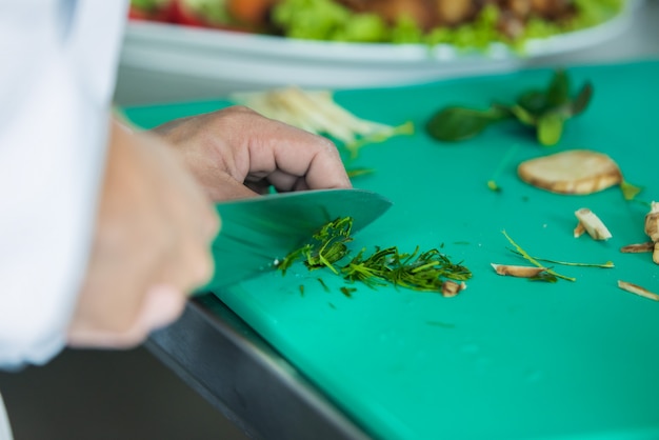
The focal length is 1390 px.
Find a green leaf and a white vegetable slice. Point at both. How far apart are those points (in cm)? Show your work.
Green leaf: pixel (462, 122), depth ≈ 88.1 cm
White vegetable slice: pixel (572, 172), depth ≈ 80.5 cm
Difference across the image ≈ 6.6 cm
Depth difference = 88.1 - 80.5 = 7.6 cm
Straight-line distance = sqrt(difference across the image^2 + depth difference^2) = sqrt(6.6^2 + 7.6^2) = 10.1 cm
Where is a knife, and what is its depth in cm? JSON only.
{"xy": [282, 227], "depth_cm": 63.5}
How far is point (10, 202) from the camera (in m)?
0.450
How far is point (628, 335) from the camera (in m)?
0.637
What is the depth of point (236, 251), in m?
0.617
